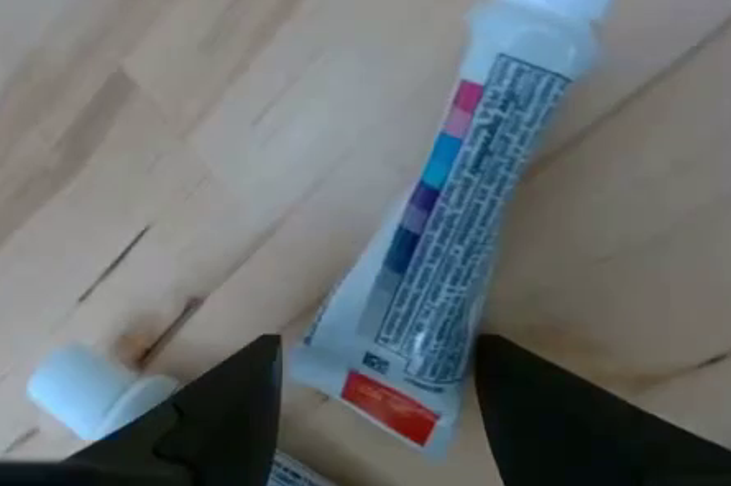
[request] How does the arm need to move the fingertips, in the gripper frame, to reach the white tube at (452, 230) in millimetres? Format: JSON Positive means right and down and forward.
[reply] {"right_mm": 9, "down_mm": -31, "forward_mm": -14}
